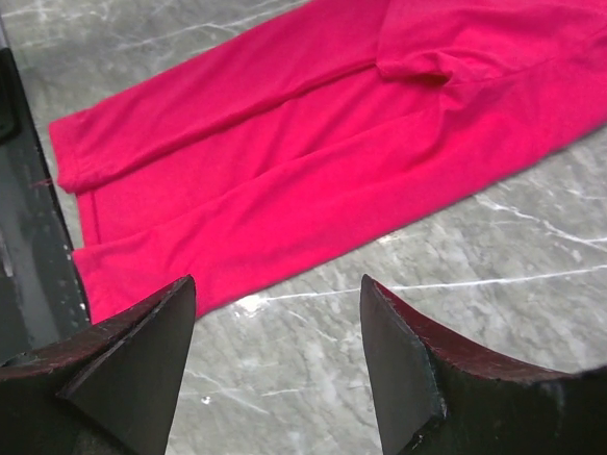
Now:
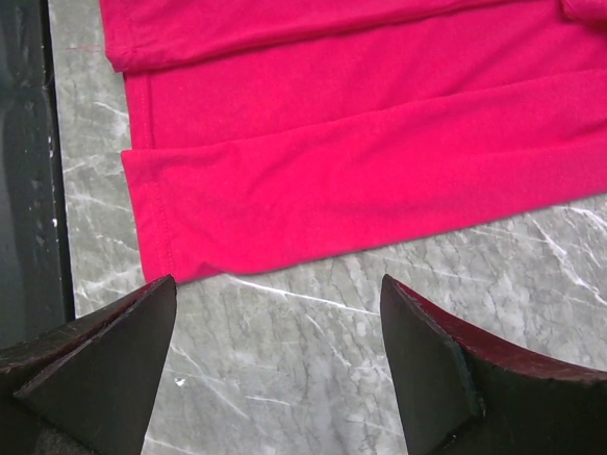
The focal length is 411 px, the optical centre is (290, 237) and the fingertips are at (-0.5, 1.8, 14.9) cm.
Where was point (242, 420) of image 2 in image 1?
[264, 416]
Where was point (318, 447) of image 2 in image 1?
[333, 419]
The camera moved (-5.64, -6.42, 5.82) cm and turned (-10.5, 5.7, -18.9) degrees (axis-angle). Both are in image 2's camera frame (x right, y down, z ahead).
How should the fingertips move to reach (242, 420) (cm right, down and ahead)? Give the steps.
Same point in image 1: (264, 416)
Lens distortion: small
Corrected for the turn = (264, 416) rotated by (10.5, -5.7, 18.9) degrees = (183, 312)
Disparity in y = 312 - 420 = -108 px
Pixels from centre = 312 - 237 = 75 px
Depth = (focal length * move down - pixels from centre * move ahead) / disparity = (411 * (-6.42) - 75 * 5.82) / (-108) = (-2638.62 - 436.5) / (-108) = -3075.12 / (-108) = 28.5 cm
Right of the camera = (x - centre x) * depth / focal length = (242 - 290) * 28.5 / 411 = -3.3 cm
Down from the camera = (y - centre y) * depth / focal length = (420 - 237) * 28.5 / 411 = 12.7 cm
From the fingertips = (right, down, depth) - fingertips = (-3.3, 12.7, 28.5) - (-0.5, 1.8, 14.9) = (-2.8, 10.9, 13.6) cm
If I closed now, would that point be between the fingertips? no
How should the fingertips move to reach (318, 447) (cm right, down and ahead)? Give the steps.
Same point in image 1: (333, 419)
Lens distortion: small
Corrected for the turn = (333, 419) rotated by (10.5, -5.7, 18.9) degrees = (246, 333)
Disparity in y = 333 - 447 = -114 px
Pixels from centre = 333 - 237 = 96 px
Depth = (focal length * move down - pixels from centre * move ahead) / disparity = (411 * (-6.42) - 96 * 5.82) / (-114) = (-2638.62 - 558.72) / (-114) = -3197.34 / (-114) = 28.0 cm
Right of the camera = (x - centre x) * depth / focal length = (318 - 290) * 28.0 / 411 = 1.9 cm
Down from the camera = (y - centre y) * depth / focal length = (447 - 237) * 28.0 / 411 = 14.3 cm
From the fingertips = (right, down, depth) - fingertips = (1.9, 14.3, 28.0) - (-0.5, 1.8, 14.9) = (2.4, 12.5, 13.1) cm
If I closed now, would that point be between the fingertips? no
